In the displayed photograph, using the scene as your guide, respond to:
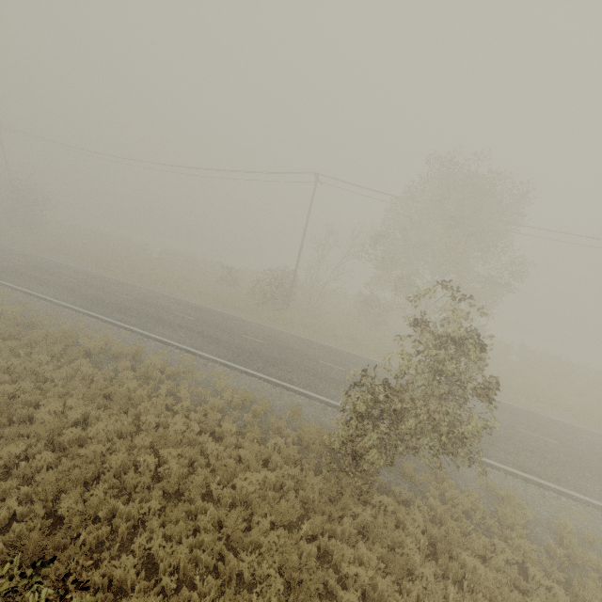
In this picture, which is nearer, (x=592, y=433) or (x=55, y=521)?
(x=55, y=521)

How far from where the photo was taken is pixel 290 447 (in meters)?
9.48

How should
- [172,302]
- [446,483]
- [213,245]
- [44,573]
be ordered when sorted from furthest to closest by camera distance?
[213,245], [172,302], [446,483], [44,573]

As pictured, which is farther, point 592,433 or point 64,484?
point 592,433

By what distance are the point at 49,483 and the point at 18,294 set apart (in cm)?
1604

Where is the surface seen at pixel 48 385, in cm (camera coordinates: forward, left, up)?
(1005, 844, -281)

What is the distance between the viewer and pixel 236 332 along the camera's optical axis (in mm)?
18516

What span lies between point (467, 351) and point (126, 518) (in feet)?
29.4

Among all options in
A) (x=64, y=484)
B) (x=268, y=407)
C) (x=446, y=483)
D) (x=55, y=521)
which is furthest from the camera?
(x=268, y=407)

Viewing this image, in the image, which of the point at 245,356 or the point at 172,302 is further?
the point at 172,302

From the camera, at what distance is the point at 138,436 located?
912 centimetres

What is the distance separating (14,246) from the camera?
95.3ft

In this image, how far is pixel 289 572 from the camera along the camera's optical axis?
19.8ft

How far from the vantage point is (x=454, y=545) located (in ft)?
24.3

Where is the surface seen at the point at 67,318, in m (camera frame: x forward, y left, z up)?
(15.90, 12.35, -0.92)

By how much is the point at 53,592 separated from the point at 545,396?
2438 cm

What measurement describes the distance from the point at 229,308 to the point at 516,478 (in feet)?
65.3

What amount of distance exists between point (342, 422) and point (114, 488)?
19.4 feet

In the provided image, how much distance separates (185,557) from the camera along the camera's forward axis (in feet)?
19.4

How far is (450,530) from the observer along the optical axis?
25.8 ft
